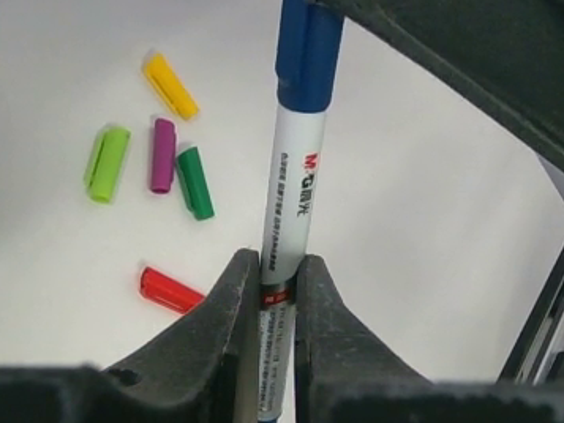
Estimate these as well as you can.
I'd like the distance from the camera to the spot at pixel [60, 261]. 302 millimeters
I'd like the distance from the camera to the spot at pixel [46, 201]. 306 millimeters
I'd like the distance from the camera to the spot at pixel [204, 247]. 354 millimeters
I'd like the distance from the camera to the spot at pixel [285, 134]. 124 millimeters
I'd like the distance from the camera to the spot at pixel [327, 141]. 440 millimeters
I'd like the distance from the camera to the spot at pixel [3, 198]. 294 millimeters
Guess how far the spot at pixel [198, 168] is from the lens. 355 millimeters
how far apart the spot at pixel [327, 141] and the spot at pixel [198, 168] 119 millimeters
